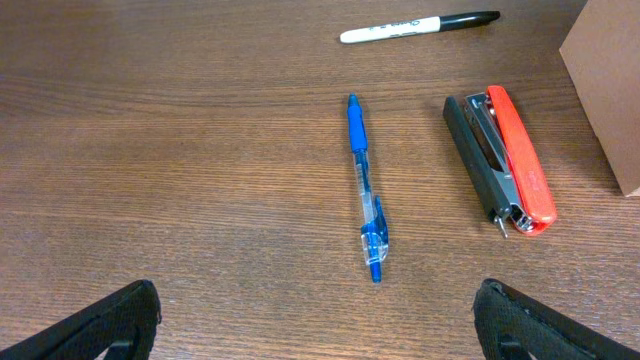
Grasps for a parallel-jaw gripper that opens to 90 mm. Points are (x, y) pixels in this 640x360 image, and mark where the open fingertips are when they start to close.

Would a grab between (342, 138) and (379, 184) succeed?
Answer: No

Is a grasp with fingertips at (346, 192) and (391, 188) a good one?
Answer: Yes

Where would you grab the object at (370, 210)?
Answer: [[342, 180], [385, 175]]

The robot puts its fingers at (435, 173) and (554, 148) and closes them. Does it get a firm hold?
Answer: Yes

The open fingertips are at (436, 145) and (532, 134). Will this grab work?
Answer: Yes

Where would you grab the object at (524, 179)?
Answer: [[447, 166], [539, 155]]

